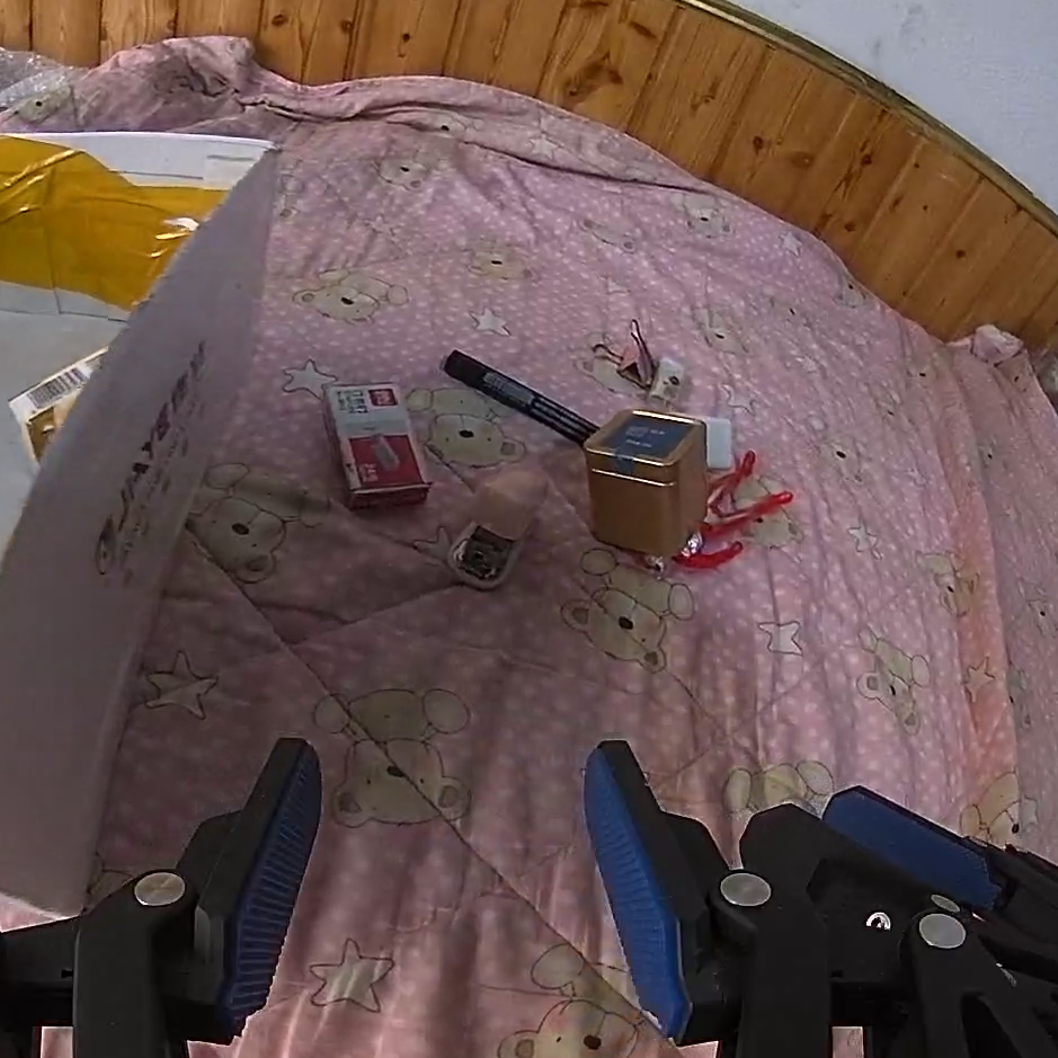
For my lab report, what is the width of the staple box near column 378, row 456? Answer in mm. Roughly 38 mm.
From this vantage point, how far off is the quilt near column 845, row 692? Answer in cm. Roughly 31.7 cm.
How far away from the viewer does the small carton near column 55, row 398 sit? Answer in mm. Roughly 240 mm.
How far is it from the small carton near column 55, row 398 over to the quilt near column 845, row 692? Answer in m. Roughly 0.395 m.
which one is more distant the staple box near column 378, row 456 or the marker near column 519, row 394 The marker.
